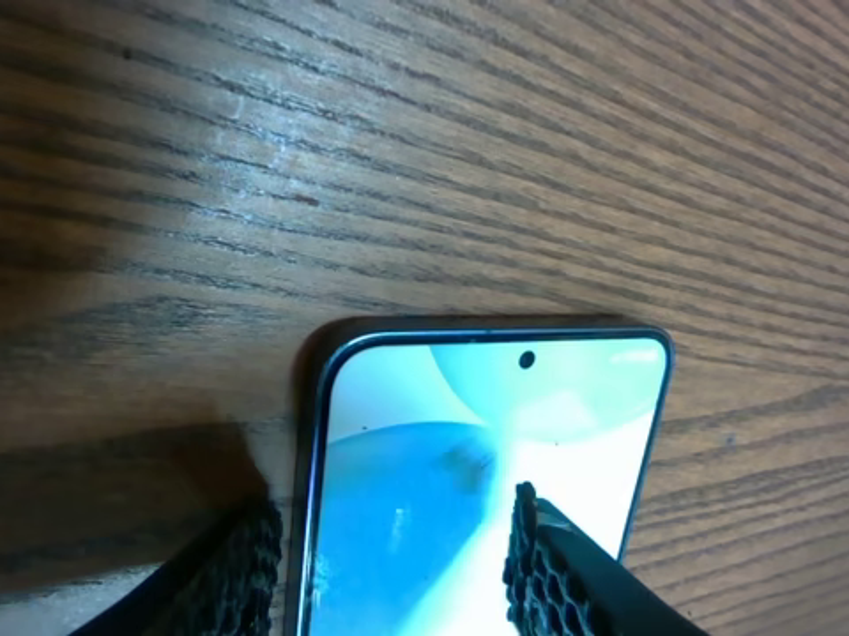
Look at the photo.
- how much to move the arm left or right and up or down so it lines up with the phone at column 432, row 444
(Unit: inches)
- right by 0.3 in / up by 0.4 in
- Suppose you drive the end effector forward by 0.8 in. Would you still come up short of the phone at column 432, row 444? (Y/N)
- N
